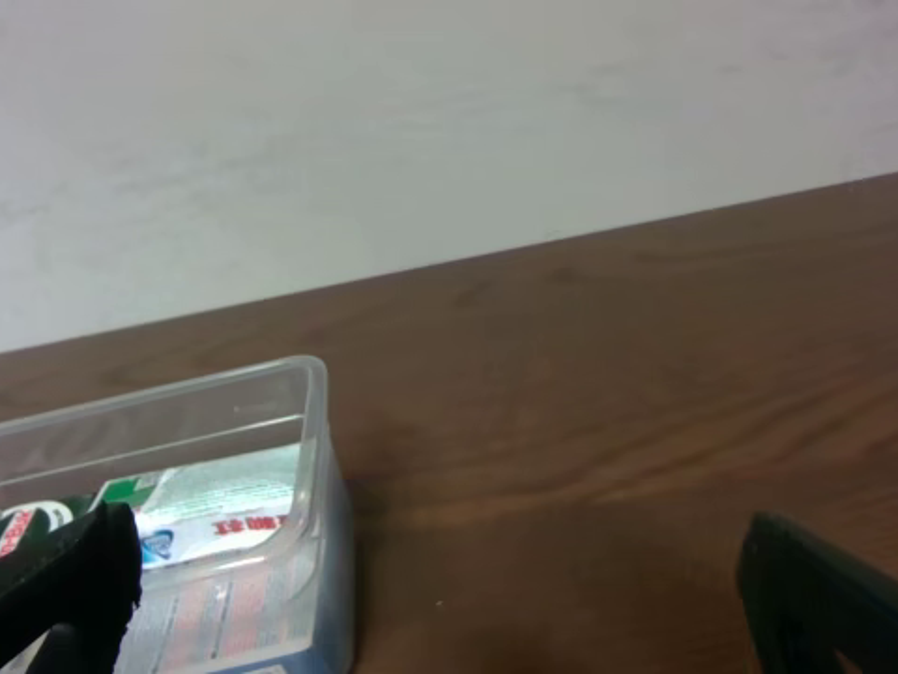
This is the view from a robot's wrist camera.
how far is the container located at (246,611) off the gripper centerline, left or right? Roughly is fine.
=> Left: 78 mm
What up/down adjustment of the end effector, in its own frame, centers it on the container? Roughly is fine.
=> Down: 130 mm
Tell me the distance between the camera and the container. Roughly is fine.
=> Roughly 242 mm
